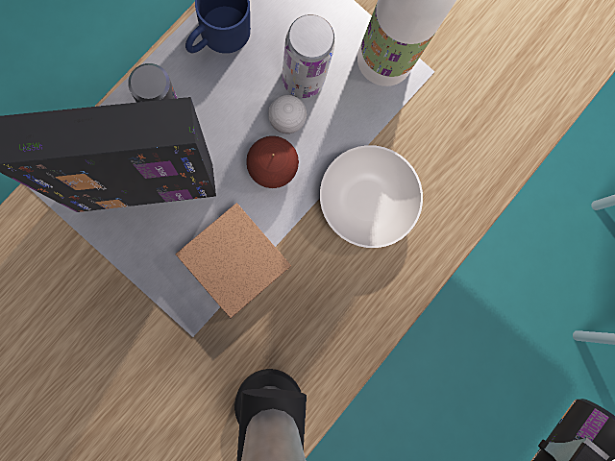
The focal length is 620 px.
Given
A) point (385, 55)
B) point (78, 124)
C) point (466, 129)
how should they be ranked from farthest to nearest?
point (466, 129) > point (385, 55) > point (78, 124)

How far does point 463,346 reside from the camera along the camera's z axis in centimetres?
170.3

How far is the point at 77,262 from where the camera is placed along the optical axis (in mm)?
888

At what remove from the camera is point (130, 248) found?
894 millimetres

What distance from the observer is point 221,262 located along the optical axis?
2.843ft

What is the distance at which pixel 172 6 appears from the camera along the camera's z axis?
1.756 m

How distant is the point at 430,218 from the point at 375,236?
97 mm

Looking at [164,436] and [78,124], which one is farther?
[164,436]

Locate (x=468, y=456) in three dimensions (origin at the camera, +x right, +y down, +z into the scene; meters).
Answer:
(0.436, 0.613, 1.667)

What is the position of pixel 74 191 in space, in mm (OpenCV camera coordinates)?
(-287, -48, 758)

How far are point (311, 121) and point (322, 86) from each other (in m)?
0.054

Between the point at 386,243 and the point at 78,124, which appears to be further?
the point at 386,243

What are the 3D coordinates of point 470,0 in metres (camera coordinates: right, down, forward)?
(0.261, -0.369, 0.986)

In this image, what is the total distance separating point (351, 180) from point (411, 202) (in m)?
0.096

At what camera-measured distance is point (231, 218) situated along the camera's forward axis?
87.5 cm

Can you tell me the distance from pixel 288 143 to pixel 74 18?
116.1 cm

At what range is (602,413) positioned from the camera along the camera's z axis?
571 millimetres

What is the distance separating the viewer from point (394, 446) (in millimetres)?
1655

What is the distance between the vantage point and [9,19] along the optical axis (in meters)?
1.714

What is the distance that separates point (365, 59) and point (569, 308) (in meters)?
1.159

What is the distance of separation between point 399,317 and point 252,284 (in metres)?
0.226

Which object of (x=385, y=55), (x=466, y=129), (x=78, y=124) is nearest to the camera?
(x=78, y=124)

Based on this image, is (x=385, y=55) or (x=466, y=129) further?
(x=466, y=129)
